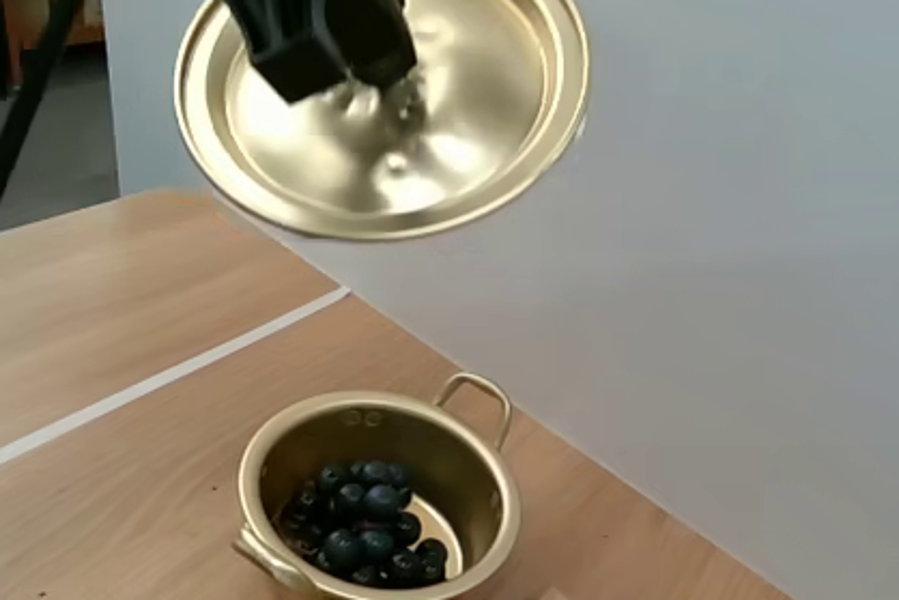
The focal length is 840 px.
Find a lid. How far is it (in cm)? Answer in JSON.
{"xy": [446, 110], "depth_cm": 34.4}
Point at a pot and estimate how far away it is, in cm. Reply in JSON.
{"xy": [446, 472], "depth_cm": 56.1}
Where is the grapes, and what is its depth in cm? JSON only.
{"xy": [360, 523], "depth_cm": 49.5}
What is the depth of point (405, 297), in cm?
71.0
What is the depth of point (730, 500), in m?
0.602
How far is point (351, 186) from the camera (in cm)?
33.5
